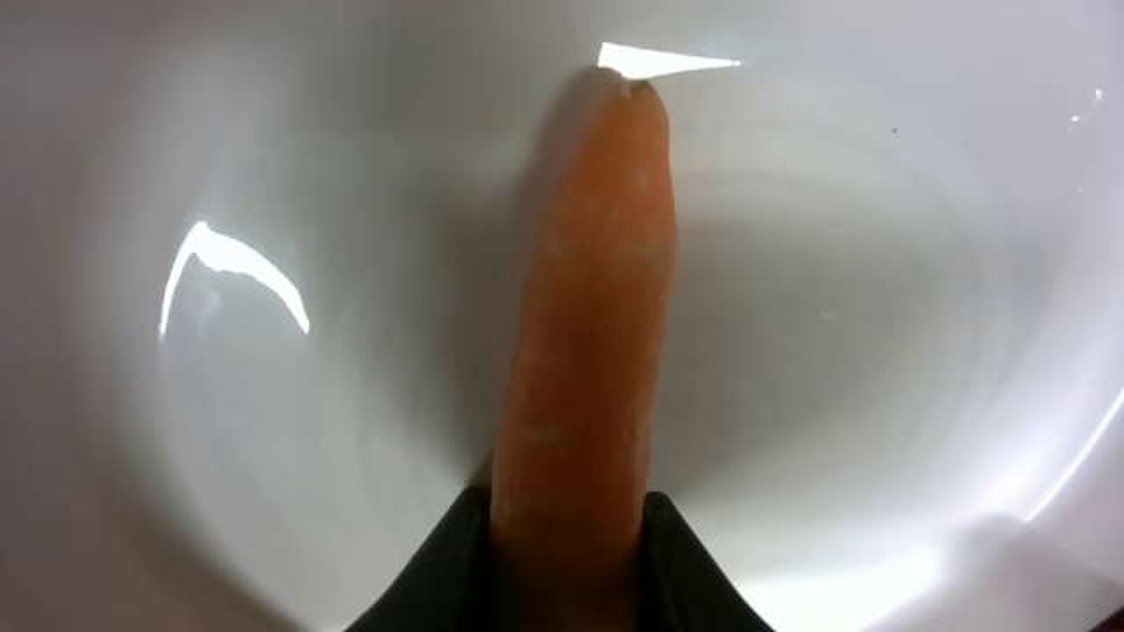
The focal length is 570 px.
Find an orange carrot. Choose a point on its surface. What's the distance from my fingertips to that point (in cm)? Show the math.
Where the fingertips would meet: at (559, 520), depth ≈ 9.5 cm
Orange carrot: at (571, 448), depth ≈ 7.8 cm
Ahead = object depth - fingertip depth = 7.8 - 9.5 = -1.7 cm
Right of the fingertips ≈ 0.2 cm
Down from the fingertips ≈ -1.6 cm
Distance = √(ahead² + right² + down²) = √((-1.7)² + 0.2² + (-1.6)²) = 2.3 cm
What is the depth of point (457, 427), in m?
0.091
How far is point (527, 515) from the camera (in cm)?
7.9
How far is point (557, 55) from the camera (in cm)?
6.9
